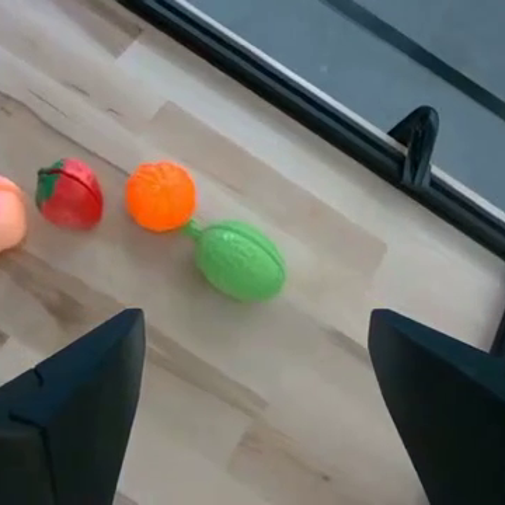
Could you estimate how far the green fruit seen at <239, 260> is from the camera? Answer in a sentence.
The depth of the green fruit seen at <239, 260> is 12.4 in.

